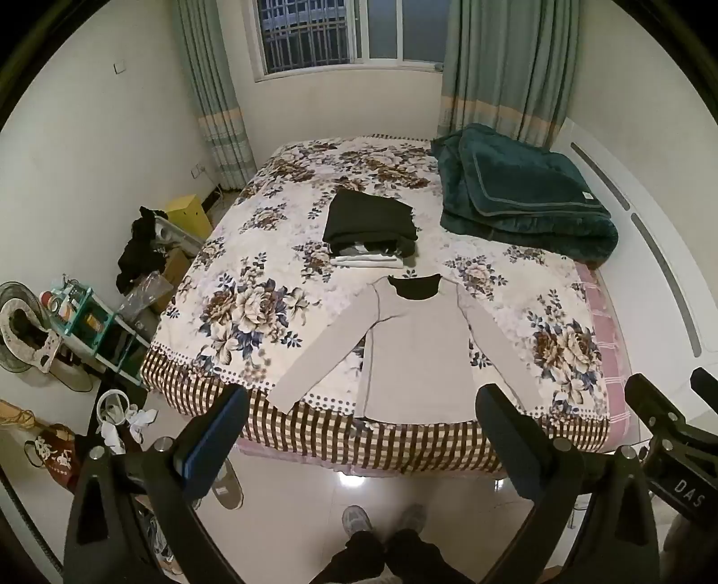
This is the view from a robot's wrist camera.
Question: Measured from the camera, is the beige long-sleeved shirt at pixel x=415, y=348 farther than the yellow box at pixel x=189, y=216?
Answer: No.

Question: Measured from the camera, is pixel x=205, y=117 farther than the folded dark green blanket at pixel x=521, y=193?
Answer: Yes.

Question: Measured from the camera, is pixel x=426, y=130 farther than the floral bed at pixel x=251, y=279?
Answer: Yes.

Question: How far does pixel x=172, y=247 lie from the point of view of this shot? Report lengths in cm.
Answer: 138.2

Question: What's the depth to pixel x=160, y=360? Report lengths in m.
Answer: 0.319

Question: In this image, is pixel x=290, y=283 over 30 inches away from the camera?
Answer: No.

